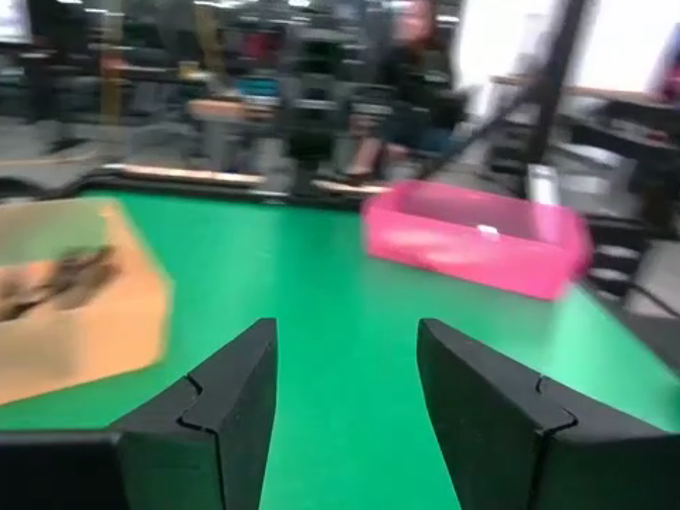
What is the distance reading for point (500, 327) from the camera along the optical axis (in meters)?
0.474

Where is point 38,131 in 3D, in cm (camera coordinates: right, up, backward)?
(-309.5, 127.6, -447.4)

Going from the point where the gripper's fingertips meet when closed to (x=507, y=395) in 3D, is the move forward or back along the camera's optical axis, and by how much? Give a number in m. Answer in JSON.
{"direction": "back", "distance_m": 0.040}

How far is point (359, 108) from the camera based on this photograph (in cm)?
57.8

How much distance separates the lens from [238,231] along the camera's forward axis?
628 mm

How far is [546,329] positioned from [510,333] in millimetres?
45

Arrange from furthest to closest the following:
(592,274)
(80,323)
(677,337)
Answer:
(592,274) > (677,337) > (80,323)

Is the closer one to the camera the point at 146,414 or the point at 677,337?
the point at 146,414

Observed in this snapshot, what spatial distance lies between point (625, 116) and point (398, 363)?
662 mm

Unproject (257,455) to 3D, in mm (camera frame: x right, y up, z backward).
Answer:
(-15, -37, -82)

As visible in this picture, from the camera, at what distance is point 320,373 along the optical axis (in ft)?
1.218

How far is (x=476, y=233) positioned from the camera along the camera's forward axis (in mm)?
549

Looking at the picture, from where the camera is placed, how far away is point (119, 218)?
470mm

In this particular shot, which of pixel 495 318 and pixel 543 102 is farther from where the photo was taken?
pixel 543 102

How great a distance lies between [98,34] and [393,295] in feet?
14.339

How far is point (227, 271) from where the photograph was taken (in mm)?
516

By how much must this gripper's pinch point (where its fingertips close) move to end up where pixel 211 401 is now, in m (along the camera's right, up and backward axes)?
(-0.020, -0.001, 0.045)

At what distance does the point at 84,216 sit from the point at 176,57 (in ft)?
13.459

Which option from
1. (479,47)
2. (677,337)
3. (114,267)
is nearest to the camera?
(114,267)

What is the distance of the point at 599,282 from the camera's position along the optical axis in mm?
832

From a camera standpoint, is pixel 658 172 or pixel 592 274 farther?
pixel 592 274

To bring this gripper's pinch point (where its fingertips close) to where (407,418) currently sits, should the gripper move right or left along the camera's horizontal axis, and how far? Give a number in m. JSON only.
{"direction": "right", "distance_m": 0.047}

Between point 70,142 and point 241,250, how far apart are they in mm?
4524

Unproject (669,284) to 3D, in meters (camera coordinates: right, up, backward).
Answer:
(1.898, -0.169, -2.778)

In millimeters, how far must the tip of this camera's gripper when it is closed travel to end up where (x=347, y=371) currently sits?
279

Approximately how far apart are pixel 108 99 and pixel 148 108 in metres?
0.379

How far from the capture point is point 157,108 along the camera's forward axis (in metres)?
4.287
